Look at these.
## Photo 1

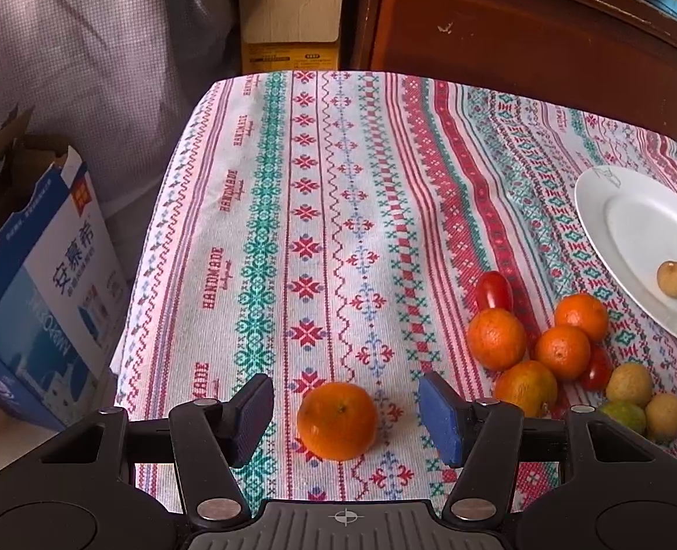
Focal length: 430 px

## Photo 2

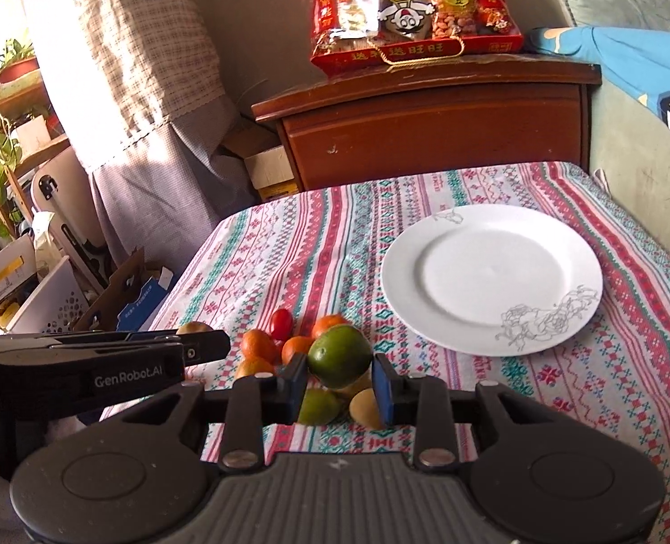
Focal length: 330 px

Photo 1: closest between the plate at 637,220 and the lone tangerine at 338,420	the lone tangerine
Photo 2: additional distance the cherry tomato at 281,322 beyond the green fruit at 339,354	14.7 cm
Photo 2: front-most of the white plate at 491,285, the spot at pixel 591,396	the spot at pixel 591,396
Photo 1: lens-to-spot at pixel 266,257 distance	23.7 cm
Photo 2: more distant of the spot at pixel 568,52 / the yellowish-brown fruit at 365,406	the spot at pixel 568,52
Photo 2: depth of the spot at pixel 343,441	19.5 cm
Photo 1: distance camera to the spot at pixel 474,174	31.3 cm
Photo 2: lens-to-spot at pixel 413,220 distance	37.6 cm
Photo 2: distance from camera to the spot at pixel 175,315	35.5 cm
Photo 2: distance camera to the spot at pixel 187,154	56.5 cm
